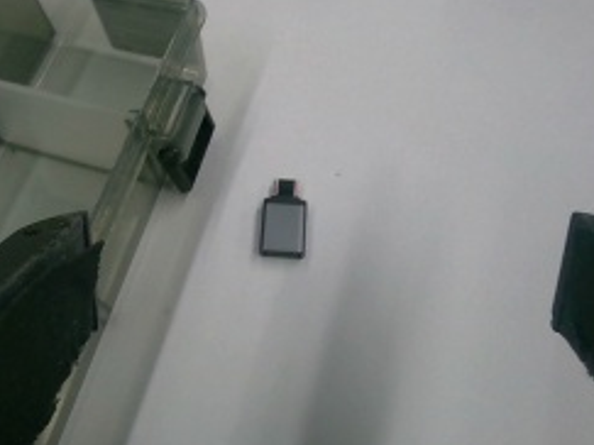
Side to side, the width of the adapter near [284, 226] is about 14 mm.
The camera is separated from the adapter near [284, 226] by 172 mm.
